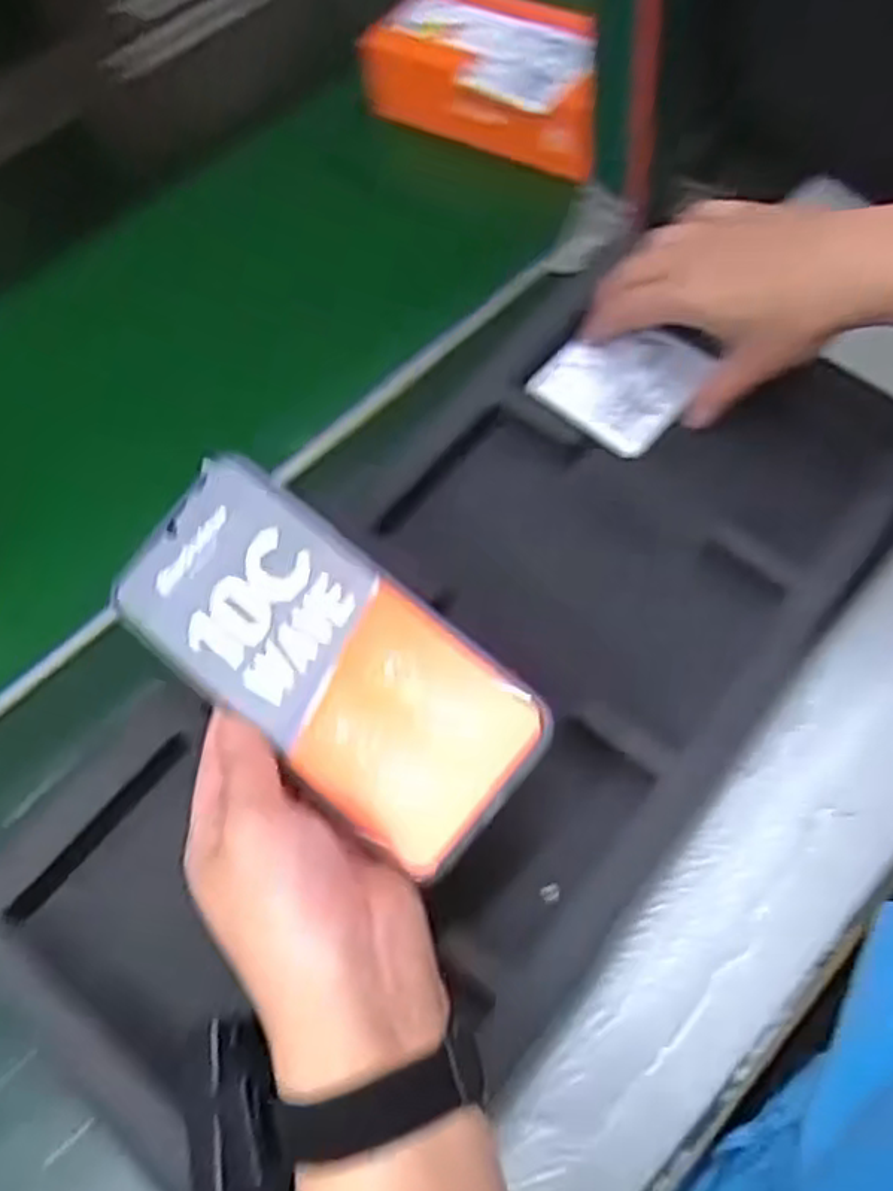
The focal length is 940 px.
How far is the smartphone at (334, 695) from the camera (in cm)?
35.7
